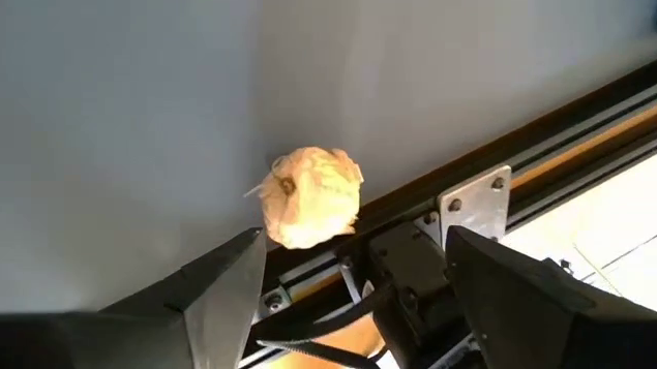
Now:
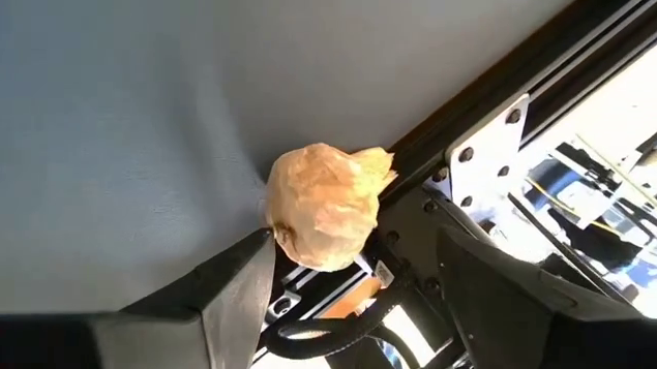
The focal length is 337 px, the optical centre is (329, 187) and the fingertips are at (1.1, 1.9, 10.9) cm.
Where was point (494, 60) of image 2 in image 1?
[477, 145]
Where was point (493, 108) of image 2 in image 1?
[478, 172]
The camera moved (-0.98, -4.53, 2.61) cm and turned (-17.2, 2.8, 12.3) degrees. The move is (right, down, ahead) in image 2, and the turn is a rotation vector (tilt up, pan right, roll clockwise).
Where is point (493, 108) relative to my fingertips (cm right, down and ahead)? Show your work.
In image 1: (478, 172)
Lens distortion: small
Corrected for the turn = (478, 172) rotated by (17.2, -2.8, -12.3) degrees = (451, 36)
Disparity in y = 36 − 108 = -72 px
Pixels from centre = 36 − 187 = -151 px
Depth = (focal length × move down − pixels from centre × move ahead) ÷ disparity = (337 × (-4.53) − (-151) × 2.61) ÷ (-72) = (-1526.61 − (-394.11)) ÷ (-72) = -1132.5 ÷ (-72) = 15.7 cm
Right of the camera = (x − centre x) × depth ÷ focal length = (493 − 329) × 15.7 ÷ 337 = 7.6 cm
Down from the camera = (y − centre y) × depth ÷ focal length = (108 − 187) × 15.7 ÷ 337 = -3.7 cm
Offset = (right, down, depth) − fingertips = (7.6, -3.7, 15.7) − (1.1, 1.9, 10.9) = (6.5, -5.6, 4.8) cm
Between the fingers? no
